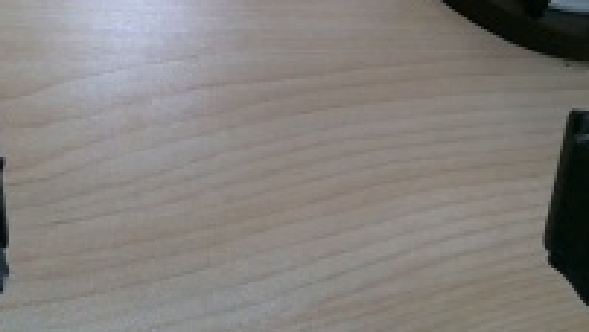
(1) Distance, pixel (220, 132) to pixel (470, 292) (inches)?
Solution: 3.0 in
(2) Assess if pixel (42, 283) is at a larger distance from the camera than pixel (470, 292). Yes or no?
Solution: no
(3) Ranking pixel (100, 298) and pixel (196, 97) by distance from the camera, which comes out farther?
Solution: pixel (196, 97)
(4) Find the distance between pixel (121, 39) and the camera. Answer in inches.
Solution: 7.3 in
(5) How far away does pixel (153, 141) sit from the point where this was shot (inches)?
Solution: 6.4 in
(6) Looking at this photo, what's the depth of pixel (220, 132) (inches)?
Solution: 6.8 in
